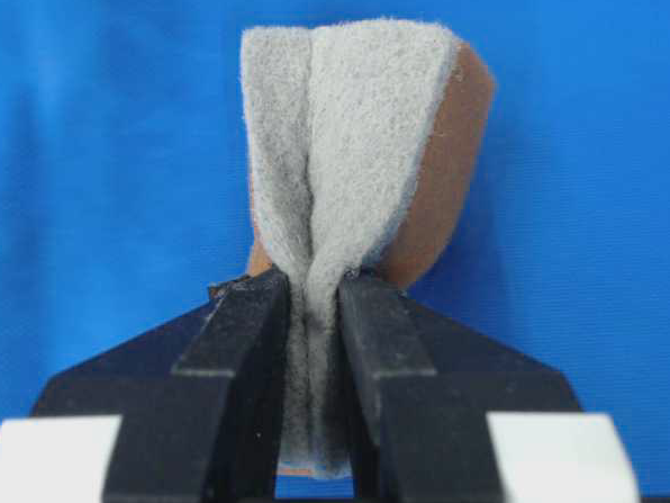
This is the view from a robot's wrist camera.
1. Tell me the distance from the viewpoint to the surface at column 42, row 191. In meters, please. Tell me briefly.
Roughly 0.196 m.
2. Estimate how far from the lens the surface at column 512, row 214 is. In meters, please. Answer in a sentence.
The surface at column 512, row 214 sits about 0.187 m away.
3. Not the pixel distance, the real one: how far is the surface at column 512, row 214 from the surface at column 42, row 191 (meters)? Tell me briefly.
0.125 m or so.
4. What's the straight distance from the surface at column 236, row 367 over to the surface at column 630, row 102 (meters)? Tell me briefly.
Estimated: 0.149 m.
